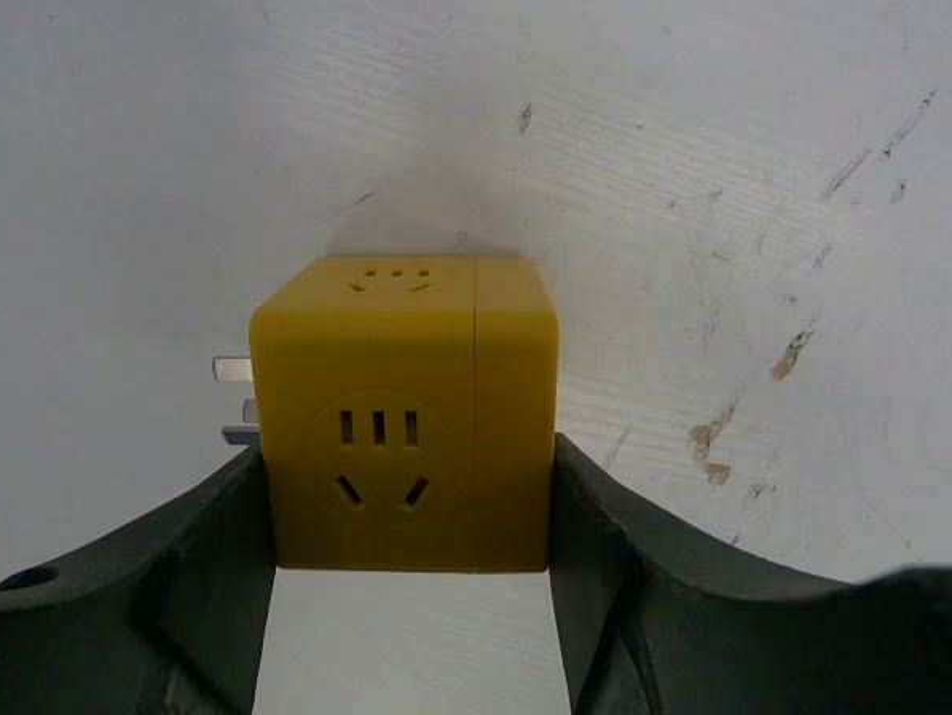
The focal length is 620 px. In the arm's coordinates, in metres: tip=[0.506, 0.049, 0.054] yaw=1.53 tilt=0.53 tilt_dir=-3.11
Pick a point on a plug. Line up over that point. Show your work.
Plug: at (404, 371)
Spot straight below the gripper: (417, 439)
Offset right in the image: about 0.000 m
Offset up in the image: about 0.025 m
Image right, in the arm's axes = (cos(yaw), sin(yaw)) = (cos(1.53), sin(1.53)) = (0.041, 0.999)
Image up, in the arm's axes = (-sin(yaw), cos(yaw)) = (-0.999, 0.041)
Move = offset right * image right + offset up * image up = 0.000 * (0.041, 0.999) + 0.025 * (-0.999, 0.041) = (-0.025, 0.001) m
New position = tip + move = (0.506, 0.049) + (-0.025, 0.001) = (0.481, 0.050) m
Length of the move = sqrt((-0.025)^2 + 0.001^2) = 0.025 m
Already lined up (within 0.02 m)? 0.025 >= 0.02, so no
